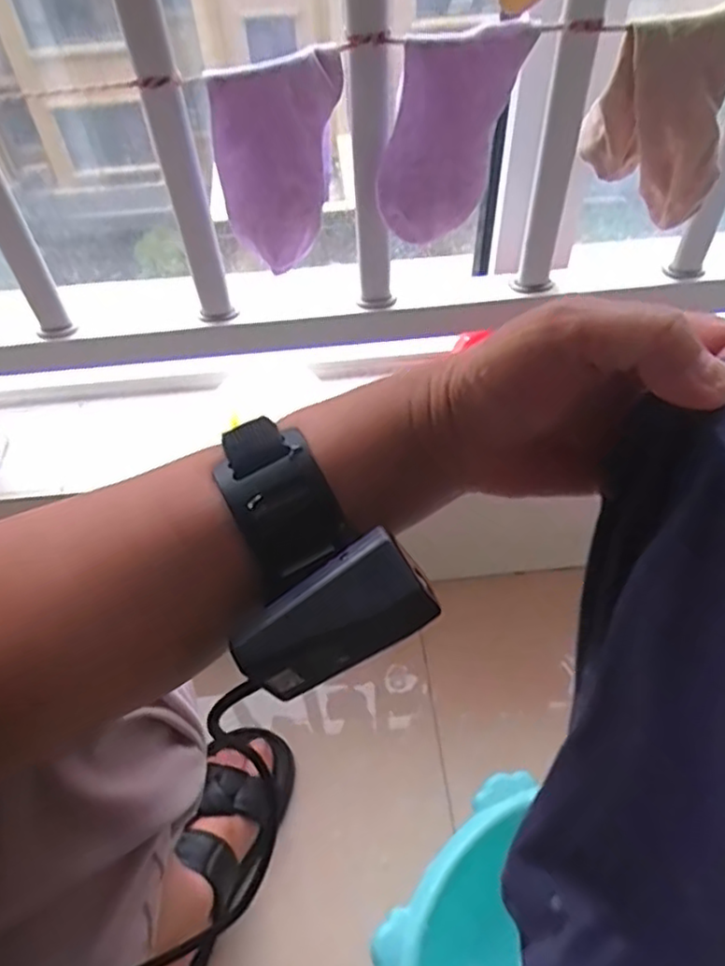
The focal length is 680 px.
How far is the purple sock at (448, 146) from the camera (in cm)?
42.7
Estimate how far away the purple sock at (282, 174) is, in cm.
43.1
